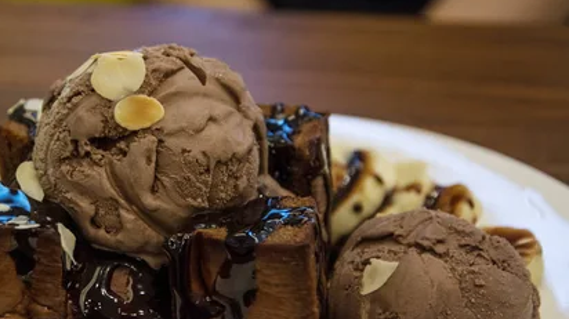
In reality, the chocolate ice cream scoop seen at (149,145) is 58 mm wide.
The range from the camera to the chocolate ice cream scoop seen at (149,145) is 338 mm.
